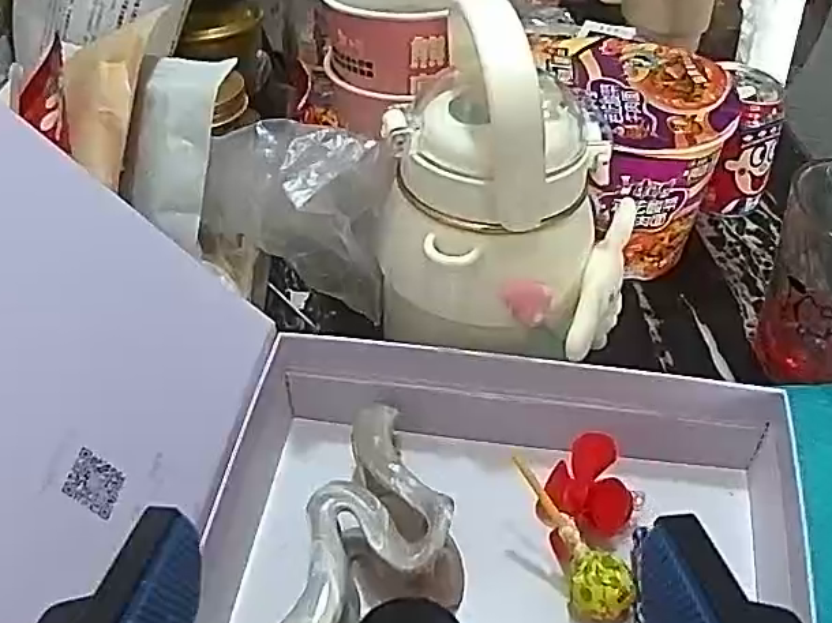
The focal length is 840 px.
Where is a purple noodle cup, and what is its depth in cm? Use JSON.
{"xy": [648, 143], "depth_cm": 41.5}
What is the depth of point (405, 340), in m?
0.382
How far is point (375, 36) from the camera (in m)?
0.370
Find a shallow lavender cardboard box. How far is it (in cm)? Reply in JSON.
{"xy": [531, 398], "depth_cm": 35.5}
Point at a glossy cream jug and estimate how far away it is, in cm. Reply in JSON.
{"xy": [484, 226], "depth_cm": 33.1}
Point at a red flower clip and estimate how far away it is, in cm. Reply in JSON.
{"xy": [585, 477], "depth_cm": 33.0}
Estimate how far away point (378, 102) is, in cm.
39.3
